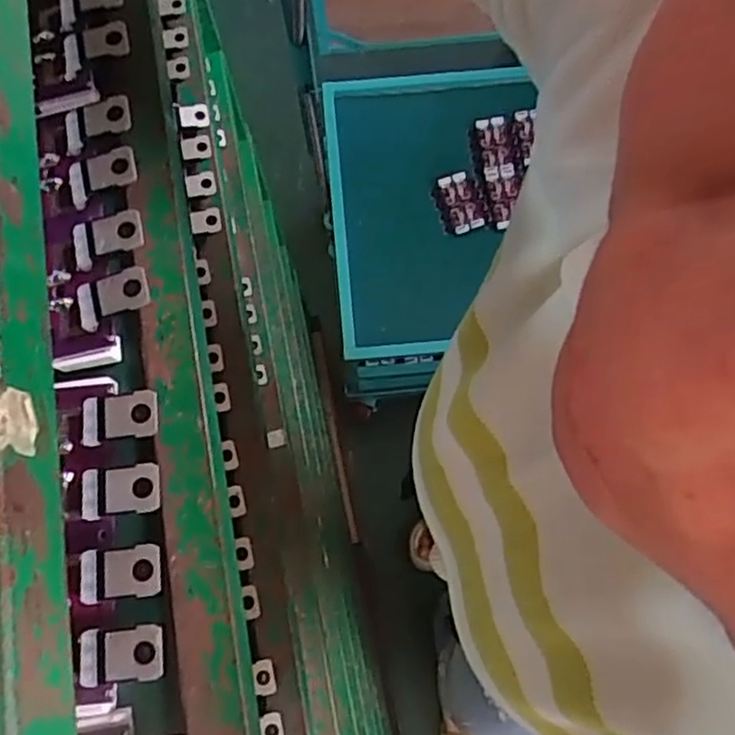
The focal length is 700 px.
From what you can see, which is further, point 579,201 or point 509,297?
point 509,297

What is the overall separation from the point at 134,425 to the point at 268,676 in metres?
0.175

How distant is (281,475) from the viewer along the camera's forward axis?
1.670 ft

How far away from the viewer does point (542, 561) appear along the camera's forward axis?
0.286m

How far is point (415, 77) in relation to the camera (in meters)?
1.261

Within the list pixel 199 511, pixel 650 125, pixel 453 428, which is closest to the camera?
pixel 650 125

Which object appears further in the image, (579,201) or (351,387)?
(351,387)

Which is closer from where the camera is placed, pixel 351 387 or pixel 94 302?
pixel 94 302

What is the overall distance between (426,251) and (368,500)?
0.488m

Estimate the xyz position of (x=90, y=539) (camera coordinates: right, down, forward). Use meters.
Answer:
(-0.092, 0.057, 0.232)

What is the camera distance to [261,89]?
1592 millimetres

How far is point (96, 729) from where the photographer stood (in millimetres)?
218

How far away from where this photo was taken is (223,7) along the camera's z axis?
1570 millimetres

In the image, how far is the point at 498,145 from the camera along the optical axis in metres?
1.230

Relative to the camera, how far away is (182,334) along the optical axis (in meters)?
0.256

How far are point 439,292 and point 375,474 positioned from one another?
1.296 ft

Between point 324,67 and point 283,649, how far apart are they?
1.189 metres

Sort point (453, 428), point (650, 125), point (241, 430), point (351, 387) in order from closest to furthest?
point (650, 125)
point (453, 428)
point (241, 430)
point (351, 387)

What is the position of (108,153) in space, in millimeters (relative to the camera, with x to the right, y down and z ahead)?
(-97, -80, 258)

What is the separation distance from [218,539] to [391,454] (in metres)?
1.144

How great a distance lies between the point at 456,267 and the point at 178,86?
0.802 m

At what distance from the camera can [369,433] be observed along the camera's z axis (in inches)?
54.18

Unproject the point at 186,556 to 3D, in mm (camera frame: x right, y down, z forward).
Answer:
(-61, 63, 235)
